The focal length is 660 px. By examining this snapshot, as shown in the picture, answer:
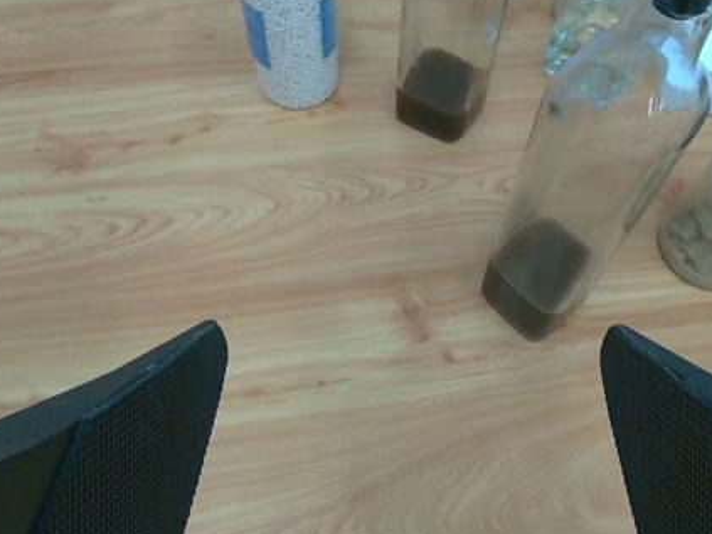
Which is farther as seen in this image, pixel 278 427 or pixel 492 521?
pixel 278 427

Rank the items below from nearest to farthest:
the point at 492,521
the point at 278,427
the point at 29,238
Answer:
the point at 492,521 → the point at 278,427 → the point at 29,238

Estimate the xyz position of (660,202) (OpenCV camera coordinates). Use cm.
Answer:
(21.1, -4.4, 43.7)

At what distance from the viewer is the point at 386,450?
0.368 m

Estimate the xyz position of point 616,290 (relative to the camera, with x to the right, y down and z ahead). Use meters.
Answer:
(0.167, 0.015, 0.408)

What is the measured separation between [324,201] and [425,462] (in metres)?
0.181

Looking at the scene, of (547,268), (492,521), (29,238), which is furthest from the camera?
(29,238)

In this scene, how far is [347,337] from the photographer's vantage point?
1.308 feet

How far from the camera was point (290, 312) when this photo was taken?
1.336 ft

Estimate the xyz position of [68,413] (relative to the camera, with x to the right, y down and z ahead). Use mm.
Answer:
(-40, 21, 97)

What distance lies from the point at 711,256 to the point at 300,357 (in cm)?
25.5

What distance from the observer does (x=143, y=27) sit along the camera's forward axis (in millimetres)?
518

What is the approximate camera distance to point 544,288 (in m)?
0.343

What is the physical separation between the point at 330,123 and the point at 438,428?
0.228 meters

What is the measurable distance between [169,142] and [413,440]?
0.263 metres

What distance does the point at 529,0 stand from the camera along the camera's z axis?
0.528 meters

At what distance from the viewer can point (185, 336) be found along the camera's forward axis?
13.9 cm

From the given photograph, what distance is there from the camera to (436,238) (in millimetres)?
428

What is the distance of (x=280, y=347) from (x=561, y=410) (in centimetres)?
16.9

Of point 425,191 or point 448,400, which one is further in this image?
point 425,191

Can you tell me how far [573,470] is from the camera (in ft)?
1.179

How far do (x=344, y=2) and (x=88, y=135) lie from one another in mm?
222
